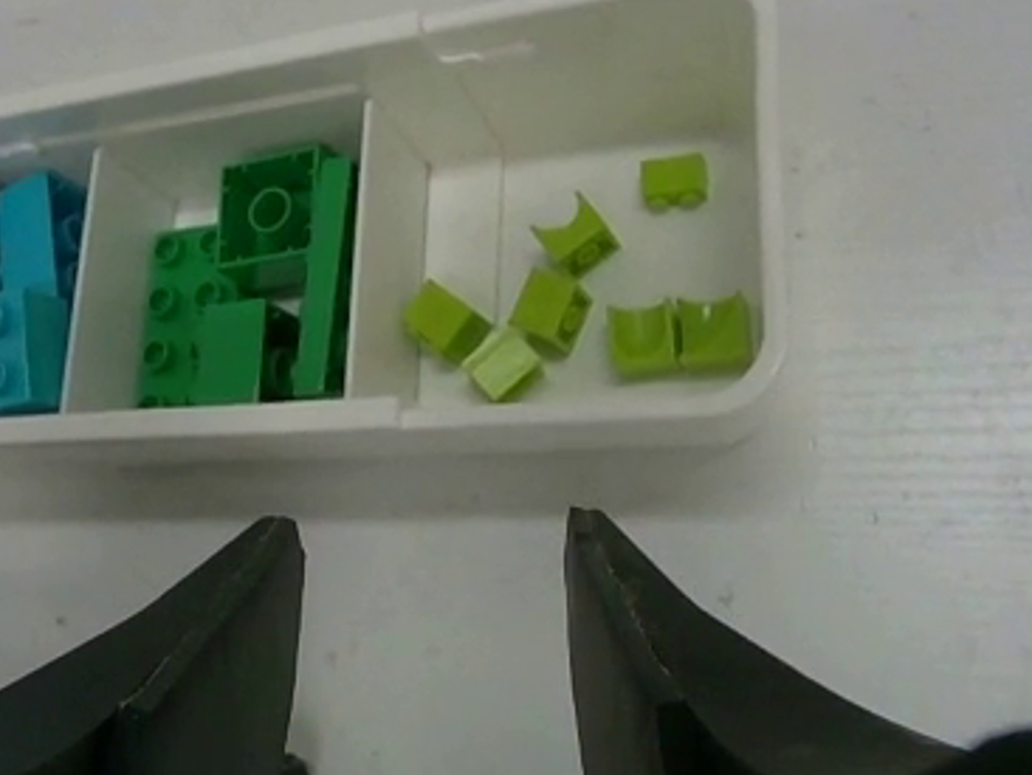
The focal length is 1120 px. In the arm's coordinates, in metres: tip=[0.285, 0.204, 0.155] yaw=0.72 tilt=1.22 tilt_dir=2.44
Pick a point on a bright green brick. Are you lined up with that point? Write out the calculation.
Bright green brick: at (551, 314)
Spot straight below the gripper: (665, 633)
Gap right in the image ≈ -0.019 m
Gap up in the image ≈ 0.077 m
Image right, in the arm's axes = (cos(yaw), sin(yaw)) = (cos(0.72), sin(0.72)) = (0.752, 0.659)
Image up, in the arm's axes = (-sin(yaw), cos(yaw)) = (-0.659, 0.752)
Move = gap right × image right + gap up × image up = -0.019 × (0.752, 0.659) + 0.077 × (-0.659, 0.752) = (-0.065, 0.045) m
Goal = tip + move = (0.285, 0.204) + (-0.065, 0.045) = (0.220, 0.249) m
Length of the move = √((-0.065)² + 0.045²) = 0.079 m
Lined up (within 0.02 m)? 0.079 ≥ 0.02, so no
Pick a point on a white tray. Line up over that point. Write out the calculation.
White tray: at (475, 116)
Spot straight below the gripper: (665, 633)
Gap right in the image ≈ -0.034 m
Gap up in the image ≈ 0.130 m
Image right, in the arm's axes = (cos(yaw), sin(yaw)) = (cos(0.72), sin(0.72)) = (0.752, 0.659)
Image up, in the arm's axes = (-sin(yaw), cos(yaw)) = (-0.659, 0.752)
Move = gap right × image right + gap up × image up = -0.034 × (0.752, 0.659) + 0.130 × (-0.659, 0.752) = (-0.111, 0.075) m
Goal = tip + move = (0.285, 0.204) + (-0.111, 0.075) = (0.174, 0.279) m
Length of the move = √((-0.111)² + 0.075²) = 0.134 m
Lined up before the move (within 0.02 m)? 0.134 ≥ 0.02, so no
